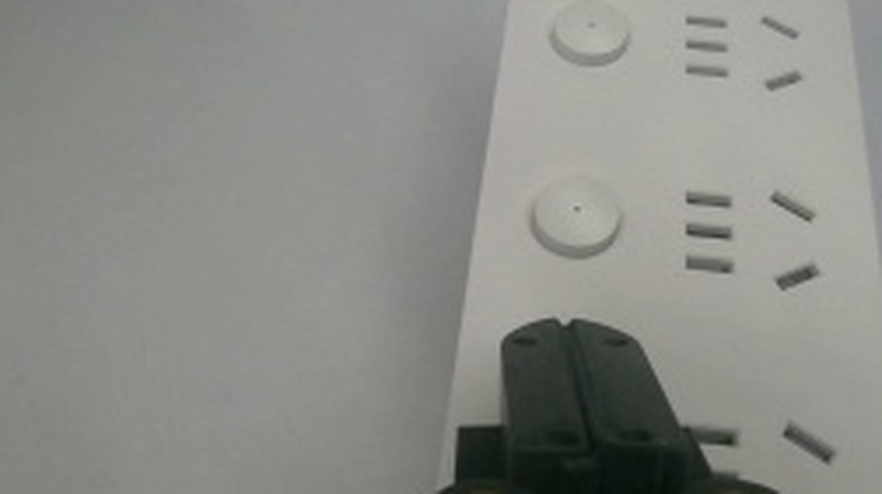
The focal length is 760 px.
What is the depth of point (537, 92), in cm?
13.9
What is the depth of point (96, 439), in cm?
14.1
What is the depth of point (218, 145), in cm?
17.2
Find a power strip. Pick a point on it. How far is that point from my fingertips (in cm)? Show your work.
Where the fingertips would meet: at (538, 383), depth ~ 11.2 cm
Power strip: at (677, 215), depth ~ 12.7 cm
Ahead = object depth - fingertip depth = 12.7 - 11.2 = 1.5 cm
Right of the fingertips ~ 2.4 cm
Down from the fingertips ~ -2.7 cm
Straight-line distance = sqrt(ahead**2 + right**2 + down**2) = sqrt(1.5**2 + 2.4**2 + (-2.7)**2) = 3.9 cm
